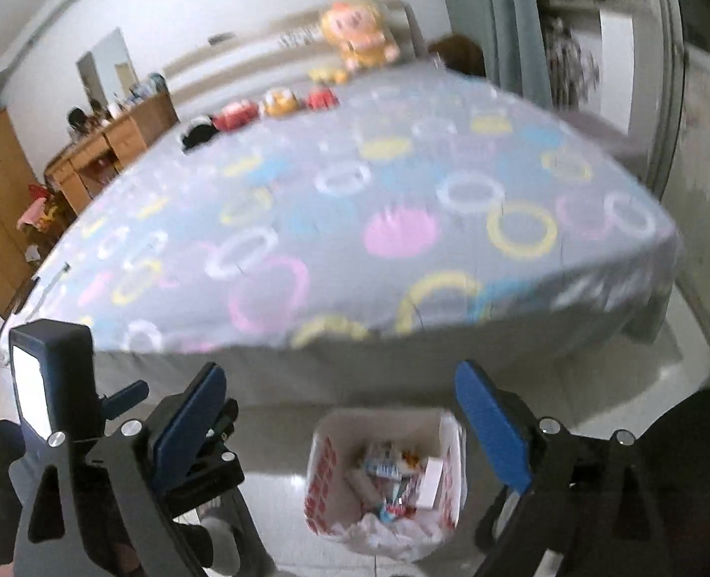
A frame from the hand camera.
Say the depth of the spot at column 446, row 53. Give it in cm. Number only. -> 129.5
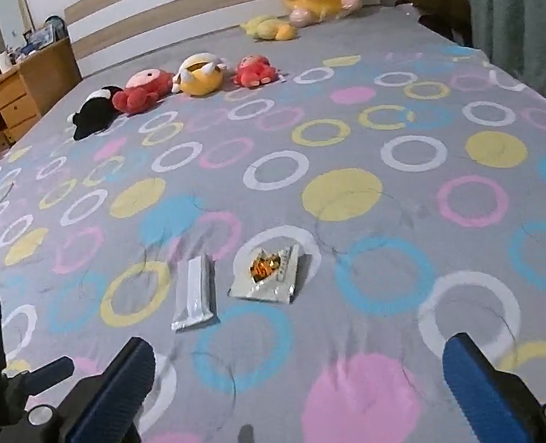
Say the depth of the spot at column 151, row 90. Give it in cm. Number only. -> 100.4
